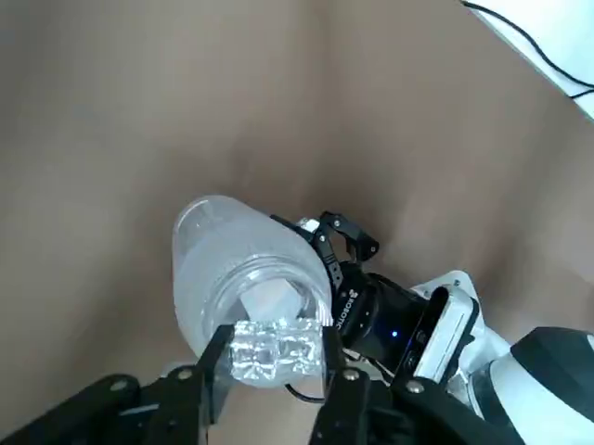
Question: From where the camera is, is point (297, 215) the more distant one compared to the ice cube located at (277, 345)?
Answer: Yes

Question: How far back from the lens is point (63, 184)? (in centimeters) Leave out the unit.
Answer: 33.3

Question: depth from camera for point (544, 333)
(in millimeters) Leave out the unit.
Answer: 324

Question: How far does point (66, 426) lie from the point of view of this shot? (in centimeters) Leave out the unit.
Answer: 8.5

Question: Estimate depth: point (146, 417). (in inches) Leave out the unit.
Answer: 3.6

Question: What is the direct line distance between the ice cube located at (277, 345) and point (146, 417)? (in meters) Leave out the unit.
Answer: 0.062

